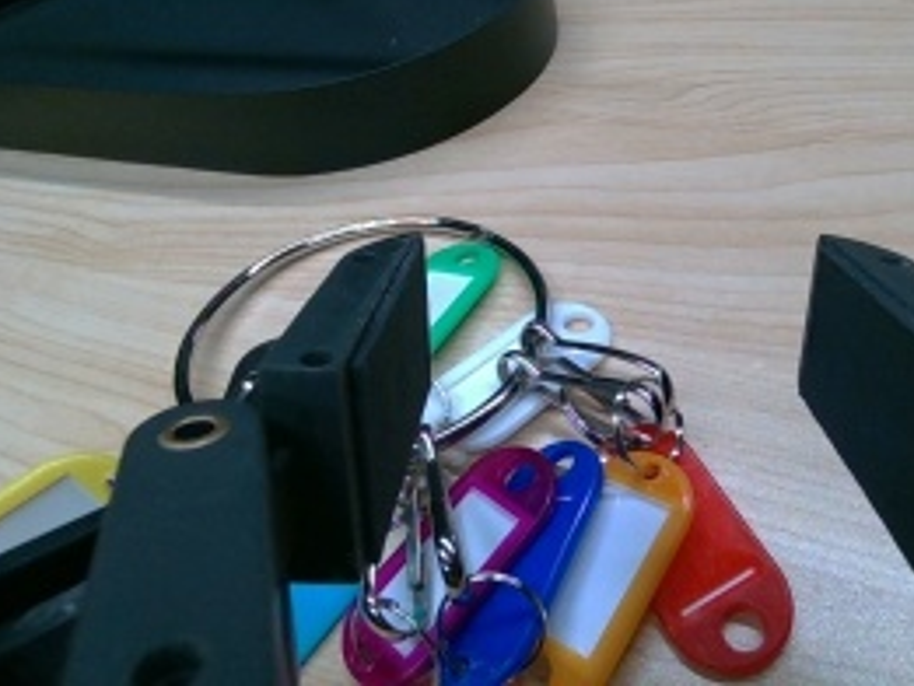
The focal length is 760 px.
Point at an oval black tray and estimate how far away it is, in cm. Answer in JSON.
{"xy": [117, 36], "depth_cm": 33.0}
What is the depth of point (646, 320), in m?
0.18
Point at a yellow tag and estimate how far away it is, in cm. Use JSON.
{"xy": [642, 516], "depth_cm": 13.0}
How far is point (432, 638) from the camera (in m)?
0.12
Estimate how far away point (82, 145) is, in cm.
25.5
